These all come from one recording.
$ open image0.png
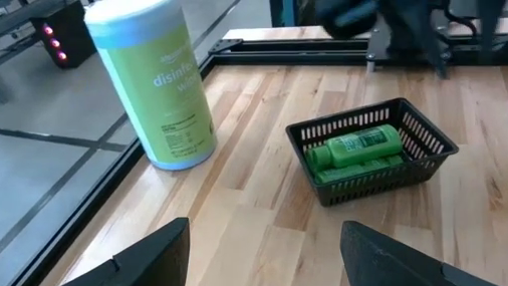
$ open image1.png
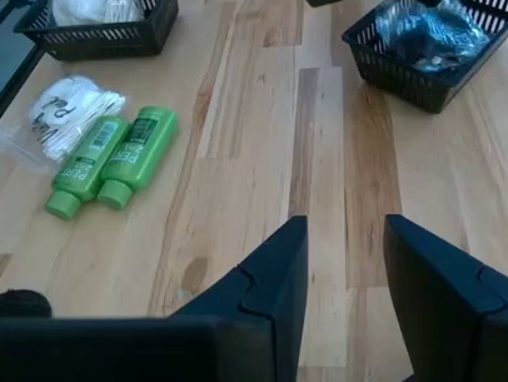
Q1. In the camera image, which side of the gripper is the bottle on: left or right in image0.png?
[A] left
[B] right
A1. B

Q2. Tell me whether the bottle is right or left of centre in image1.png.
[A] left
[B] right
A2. A

